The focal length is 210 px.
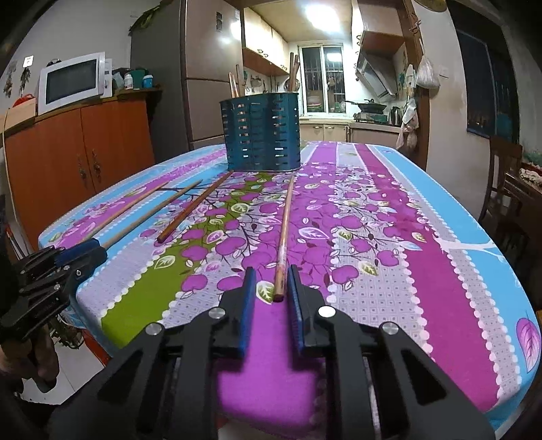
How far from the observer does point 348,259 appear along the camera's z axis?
5.66 inches

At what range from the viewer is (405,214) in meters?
0.195

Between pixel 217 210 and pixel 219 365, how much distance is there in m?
0.178

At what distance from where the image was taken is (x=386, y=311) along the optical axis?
9.9 centimetres

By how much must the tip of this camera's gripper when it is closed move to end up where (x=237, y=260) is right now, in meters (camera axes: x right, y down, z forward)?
(-0.027, -0.009, 0.024)

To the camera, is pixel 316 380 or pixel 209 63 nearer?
pixel 316 380

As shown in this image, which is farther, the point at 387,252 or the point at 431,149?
the point at 431,149

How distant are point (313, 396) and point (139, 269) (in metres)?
0.157

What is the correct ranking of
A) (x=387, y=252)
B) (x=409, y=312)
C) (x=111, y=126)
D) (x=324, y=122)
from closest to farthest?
1. (x=409, y=312)
2. (x=387, y=252)
3. (x=111, y=126)
4. (x=324, y=122)

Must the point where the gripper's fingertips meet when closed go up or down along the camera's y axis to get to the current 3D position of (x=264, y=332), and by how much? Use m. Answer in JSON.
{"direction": "down", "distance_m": 0.020}

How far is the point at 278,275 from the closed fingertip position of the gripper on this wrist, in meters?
0.005

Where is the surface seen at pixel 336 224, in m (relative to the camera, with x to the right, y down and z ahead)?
(0.060, 0.000, 0.188)

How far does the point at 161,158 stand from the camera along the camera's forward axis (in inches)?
43.15

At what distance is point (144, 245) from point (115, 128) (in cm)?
96.1

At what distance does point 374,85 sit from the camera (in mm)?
1984

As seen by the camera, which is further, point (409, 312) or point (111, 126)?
point (111, 126)

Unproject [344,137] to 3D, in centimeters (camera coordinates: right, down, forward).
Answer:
(107.0, -127.1, 276.2)

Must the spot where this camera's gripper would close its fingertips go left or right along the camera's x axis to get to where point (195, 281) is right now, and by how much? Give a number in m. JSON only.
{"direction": "left", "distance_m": 0.054}

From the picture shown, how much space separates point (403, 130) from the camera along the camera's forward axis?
3.890 ft

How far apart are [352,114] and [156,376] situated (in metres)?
3.729

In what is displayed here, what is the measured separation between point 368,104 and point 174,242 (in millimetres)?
2316

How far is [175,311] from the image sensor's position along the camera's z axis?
4.36 inches

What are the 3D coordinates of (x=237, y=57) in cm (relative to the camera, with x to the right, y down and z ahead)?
(-23.4, -114.1, 107.5)

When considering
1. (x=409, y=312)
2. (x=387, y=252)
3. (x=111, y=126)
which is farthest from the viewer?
(x=111, y=126)

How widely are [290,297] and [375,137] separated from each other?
171.9 cm

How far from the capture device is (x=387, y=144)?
1.416 meters

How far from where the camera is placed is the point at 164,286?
0.426 ft
